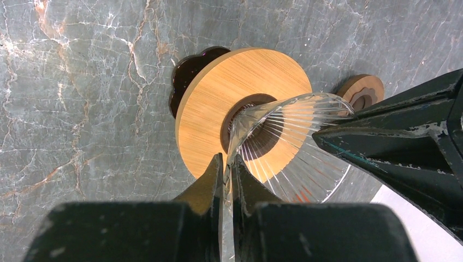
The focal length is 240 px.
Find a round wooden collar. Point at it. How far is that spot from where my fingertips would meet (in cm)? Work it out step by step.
Where the fingertips would meet: pixel (227, 158), depth ≈ 15.0 cm
Round wooden collar: pixel (253, 71), depth ≈ 16.5 cm
Forward = object depth - fingertip depth = 16.5 - 15.0 = 1.5 cm
Right of the fingertips ≈ 1.7 cm
Down from the fingertips ≈ -5.9 cm
Distance = √(forward² + right² + down²) = √(1.5² + 1.7² + (-5.9)²) = 6.3 cm
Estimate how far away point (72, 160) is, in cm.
23.1
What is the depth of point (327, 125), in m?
0.161
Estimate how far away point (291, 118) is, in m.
0.180
